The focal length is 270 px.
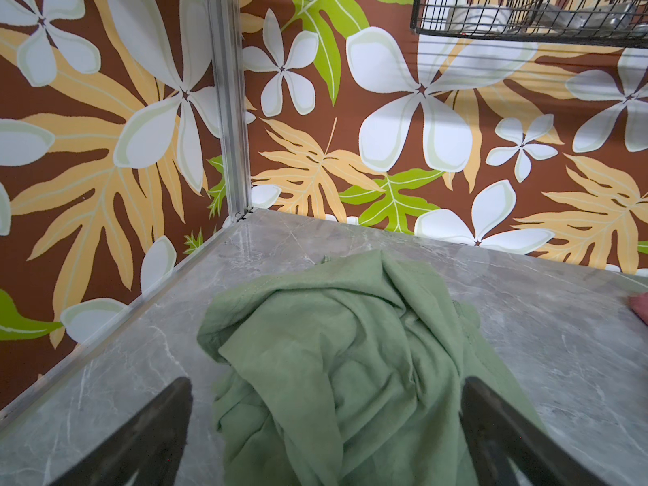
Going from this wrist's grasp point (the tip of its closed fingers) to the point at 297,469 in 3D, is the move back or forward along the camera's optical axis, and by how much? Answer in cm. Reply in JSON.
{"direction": "forward", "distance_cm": 4.3}

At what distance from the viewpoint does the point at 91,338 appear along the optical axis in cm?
32.6

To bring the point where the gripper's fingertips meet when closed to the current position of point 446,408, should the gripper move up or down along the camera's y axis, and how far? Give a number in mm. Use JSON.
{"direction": "down", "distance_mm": 45}

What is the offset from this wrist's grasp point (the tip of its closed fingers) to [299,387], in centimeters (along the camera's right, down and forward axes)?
(-1.4, 2.5, 5.7)

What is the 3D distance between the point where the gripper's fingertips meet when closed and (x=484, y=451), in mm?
51

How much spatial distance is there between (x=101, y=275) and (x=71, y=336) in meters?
0.07

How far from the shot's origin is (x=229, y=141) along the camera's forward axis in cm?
50.7

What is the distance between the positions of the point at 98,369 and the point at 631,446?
458 millimetres

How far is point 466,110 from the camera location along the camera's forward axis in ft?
1.38

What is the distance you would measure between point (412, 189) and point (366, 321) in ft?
1.20

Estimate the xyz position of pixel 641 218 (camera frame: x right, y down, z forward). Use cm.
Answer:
(50.6, -3.7, 42.7)

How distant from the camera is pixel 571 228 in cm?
45.9

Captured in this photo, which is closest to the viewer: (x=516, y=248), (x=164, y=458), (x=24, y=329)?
(x=164, y=458)

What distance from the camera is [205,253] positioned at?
16.28 inches

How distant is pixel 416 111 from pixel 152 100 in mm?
381

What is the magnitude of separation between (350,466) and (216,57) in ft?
1.73

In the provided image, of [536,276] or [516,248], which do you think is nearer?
[536,276]

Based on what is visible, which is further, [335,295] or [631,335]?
[631,335]

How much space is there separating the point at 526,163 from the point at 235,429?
51.6cm

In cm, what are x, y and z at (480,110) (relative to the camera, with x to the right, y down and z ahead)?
(24.2, -19.2, 41.7)

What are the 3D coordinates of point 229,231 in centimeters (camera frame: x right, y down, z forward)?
(-16.4, -1.9, 47.4)

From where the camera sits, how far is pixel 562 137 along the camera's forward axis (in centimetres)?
40.6

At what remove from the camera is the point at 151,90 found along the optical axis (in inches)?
13.52

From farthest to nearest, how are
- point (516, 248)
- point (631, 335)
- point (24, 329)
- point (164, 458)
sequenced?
1. point (516, 248)
2. point (631, 335)
3. point (24, 329)
4. point (164, 458)

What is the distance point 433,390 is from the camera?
0.17 metres

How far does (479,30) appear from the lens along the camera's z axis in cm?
27.9
